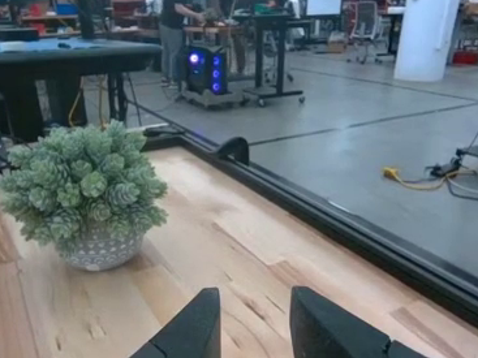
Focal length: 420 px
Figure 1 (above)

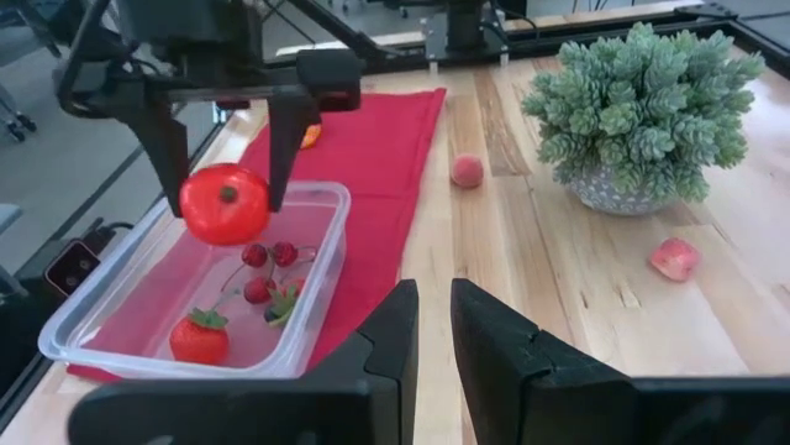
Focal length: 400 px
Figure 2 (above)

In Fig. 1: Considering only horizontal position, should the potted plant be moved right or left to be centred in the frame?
Right.

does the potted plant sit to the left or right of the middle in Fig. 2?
Right.

